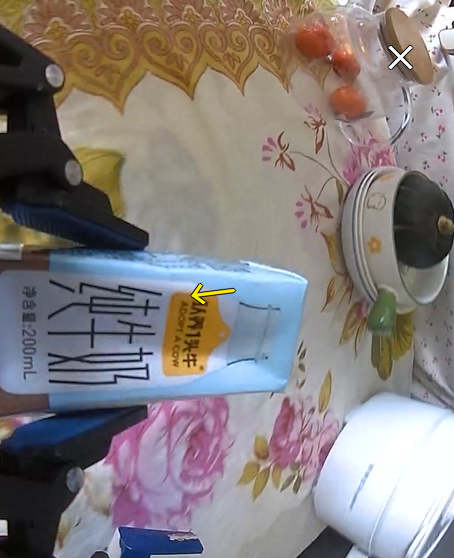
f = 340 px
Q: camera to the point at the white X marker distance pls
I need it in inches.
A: It's roughly 8.8in from the lens.
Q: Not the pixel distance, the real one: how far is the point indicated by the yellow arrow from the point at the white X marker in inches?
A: The distance is about 11.3in.
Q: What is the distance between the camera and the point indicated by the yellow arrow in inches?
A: 3.8in.
